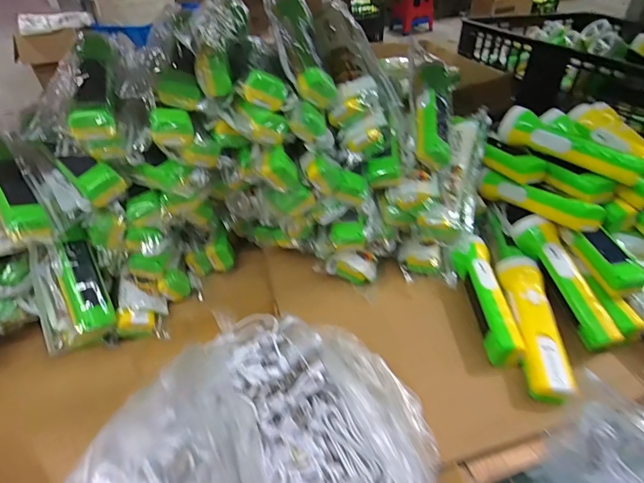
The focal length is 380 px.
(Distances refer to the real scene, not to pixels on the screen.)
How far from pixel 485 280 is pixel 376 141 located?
0.222m

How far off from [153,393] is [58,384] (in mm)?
196

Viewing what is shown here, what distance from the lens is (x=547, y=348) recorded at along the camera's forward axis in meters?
0.427

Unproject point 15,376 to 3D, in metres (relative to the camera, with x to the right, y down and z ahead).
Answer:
(-0.370, 0.162, 0.468)

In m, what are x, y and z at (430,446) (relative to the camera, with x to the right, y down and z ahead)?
(0.105, 0.196, 0.384)

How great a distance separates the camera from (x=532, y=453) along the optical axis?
40.0cm

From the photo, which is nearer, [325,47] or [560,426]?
[560,426]

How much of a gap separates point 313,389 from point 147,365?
0.214 meters

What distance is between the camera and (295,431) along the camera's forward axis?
0.386m

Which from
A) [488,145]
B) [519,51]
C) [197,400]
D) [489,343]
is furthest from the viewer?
[519,51]

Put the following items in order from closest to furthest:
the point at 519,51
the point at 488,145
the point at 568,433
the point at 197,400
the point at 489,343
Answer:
1. the point at 197,400
2. the point at 568,433
3. the point at 489,343
4. the point at 488,145
5. the point at 519,51

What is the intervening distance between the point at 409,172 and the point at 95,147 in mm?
371

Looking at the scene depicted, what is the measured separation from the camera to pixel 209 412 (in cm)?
34.4

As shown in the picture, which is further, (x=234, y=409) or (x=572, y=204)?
(x=572, y=204)

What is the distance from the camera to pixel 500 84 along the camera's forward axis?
0.637m

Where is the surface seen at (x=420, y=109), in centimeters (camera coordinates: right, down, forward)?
(13.3, -17.9, 50.5)

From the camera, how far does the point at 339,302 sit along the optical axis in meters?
0.519

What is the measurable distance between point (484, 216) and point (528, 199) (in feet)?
0.250

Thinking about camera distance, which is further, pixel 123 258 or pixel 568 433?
pixel 123 258

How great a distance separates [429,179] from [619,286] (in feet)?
0.810

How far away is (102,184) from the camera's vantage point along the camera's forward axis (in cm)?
41.8

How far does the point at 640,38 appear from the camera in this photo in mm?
873

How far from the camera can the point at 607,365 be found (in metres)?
0.459
